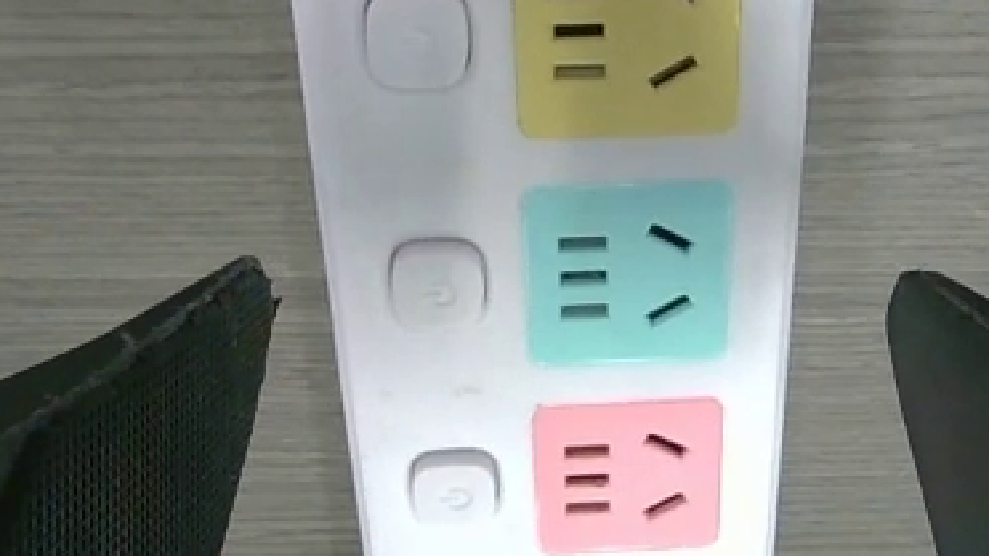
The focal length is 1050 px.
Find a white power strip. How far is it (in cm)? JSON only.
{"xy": [567, 554], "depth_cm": 19.5}
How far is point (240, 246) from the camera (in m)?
0.199
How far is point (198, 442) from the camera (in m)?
0.123
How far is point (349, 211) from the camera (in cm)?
16.5
